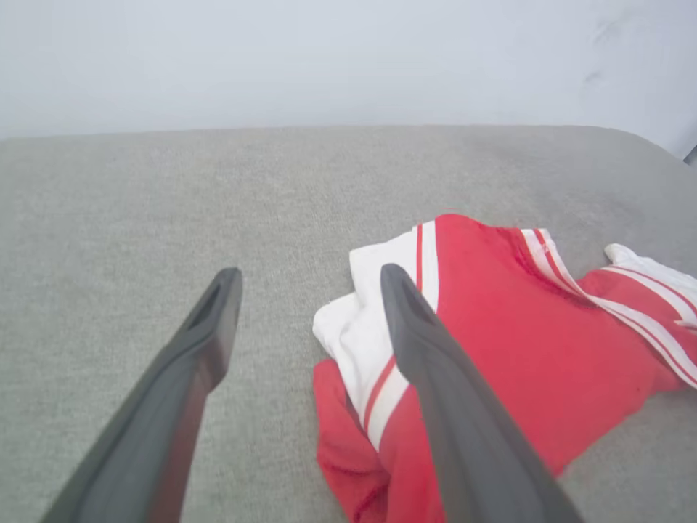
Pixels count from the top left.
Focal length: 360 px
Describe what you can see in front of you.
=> A crumpled red and white piece of clothing lies on a flat grey surface, towards the right of the view. A pale, plain wall or panel is behind the surface. My two dark gripper fingers reach in from the bottom.
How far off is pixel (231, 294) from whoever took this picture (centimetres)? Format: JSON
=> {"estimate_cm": 9.0}
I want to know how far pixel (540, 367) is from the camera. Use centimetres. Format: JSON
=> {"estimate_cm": 19.5}
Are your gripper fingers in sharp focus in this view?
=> No, the gripper fingers look blurry.
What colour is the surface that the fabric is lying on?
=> The surface is grey.
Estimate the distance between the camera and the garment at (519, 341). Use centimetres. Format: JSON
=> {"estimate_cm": 20.5}
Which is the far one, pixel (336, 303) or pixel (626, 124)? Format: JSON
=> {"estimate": "pixel (626, 124)"}
